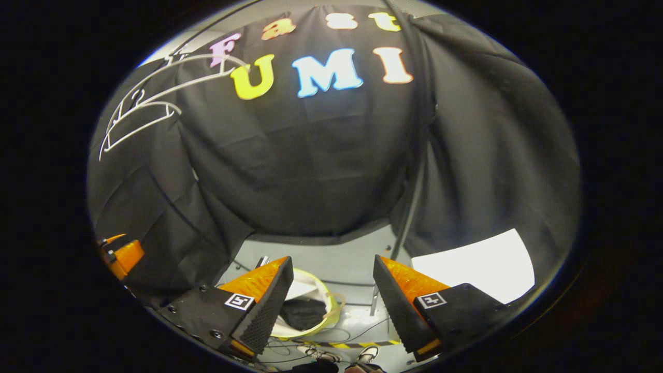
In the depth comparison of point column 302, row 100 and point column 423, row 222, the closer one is point column 302, row 100.
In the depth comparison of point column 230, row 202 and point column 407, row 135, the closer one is point column 407, row 135.
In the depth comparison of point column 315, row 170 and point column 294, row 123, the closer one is point column 294, row 123.
